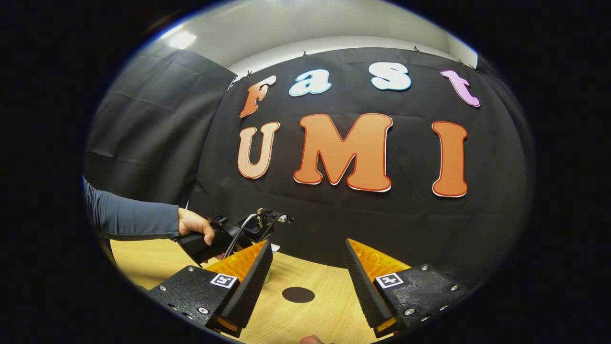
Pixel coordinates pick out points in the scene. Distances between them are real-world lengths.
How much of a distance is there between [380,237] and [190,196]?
105.6 centimetres

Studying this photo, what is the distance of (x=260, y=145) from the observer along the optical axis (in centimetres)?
72.1

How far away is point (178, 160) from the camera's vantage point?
2.202 ft

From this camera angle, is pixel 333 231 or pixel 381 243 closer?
pixel 381 243

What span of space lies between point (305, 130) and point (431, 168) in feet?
1.632

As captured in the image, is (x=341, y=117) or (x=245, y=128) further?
(x=245, y=128)

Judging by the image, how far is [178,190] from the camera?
666 mm

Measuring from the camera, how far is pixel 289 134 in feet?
2.095

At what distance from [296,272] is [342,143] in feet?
1.817

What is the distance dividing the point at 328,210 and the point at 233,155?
0.661 m

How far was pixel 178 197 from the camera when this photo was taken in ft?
2.188

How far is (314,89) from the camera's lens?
2.084 feet

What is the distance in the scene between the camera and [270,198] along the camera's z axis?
2.126 ft

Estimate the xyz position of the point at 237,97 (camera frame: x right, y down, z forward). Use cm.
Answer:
(-53.1, -68.0, 92.2)

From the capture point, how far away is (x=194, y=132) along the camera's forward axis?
763mm

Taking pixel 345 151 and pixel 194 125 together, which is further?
pixel 194 125

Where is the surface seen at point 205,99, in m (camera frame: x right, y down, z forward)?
(-0.744, -0.635, 0.789)
